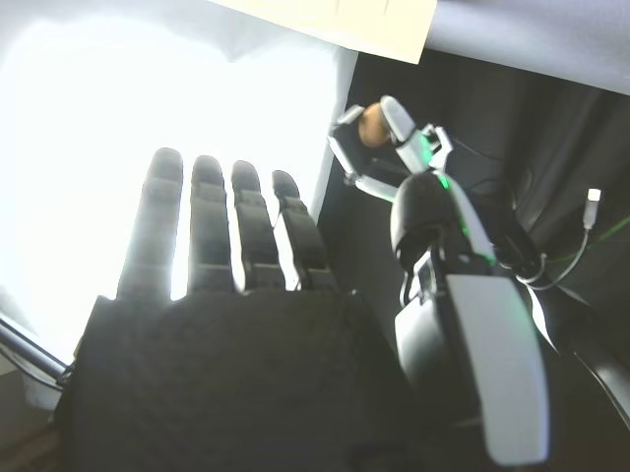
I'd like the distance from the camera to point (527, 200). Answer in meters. 0.788 meters
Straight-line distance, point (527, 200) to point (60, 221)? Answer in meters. 1.039 meters
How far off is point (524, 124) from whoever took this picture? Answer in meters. 0.742 meters
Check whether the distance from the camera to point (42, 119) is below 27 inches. yes
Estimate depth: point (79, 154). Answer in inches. 20.7 inches
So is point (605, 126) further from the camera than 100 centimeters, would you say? no
